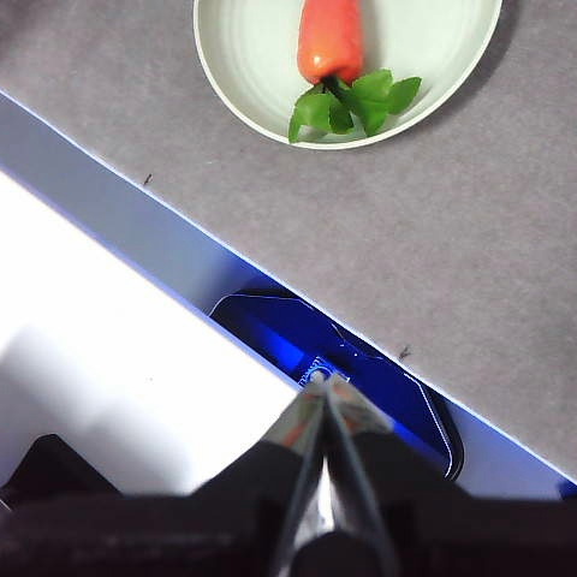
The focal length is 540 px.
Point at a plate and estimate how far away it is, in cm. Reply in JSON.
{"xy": [433, 41], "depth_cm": 35.5}
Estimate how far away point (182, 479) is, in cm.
36.8
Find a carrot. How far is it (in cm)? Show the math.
Position in the image: (332, 29)
Edges: (299, 42), (362, 42)
Span in the image = 362 - 299 = 63 px
Physical span ≈ 3.8 cm
Depth = focal length × physical span / span in the image = 540 × 3.8 / 63 = 32.6 cm
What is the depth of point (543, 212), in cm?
33.3
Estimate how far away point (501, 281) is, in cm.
33.5
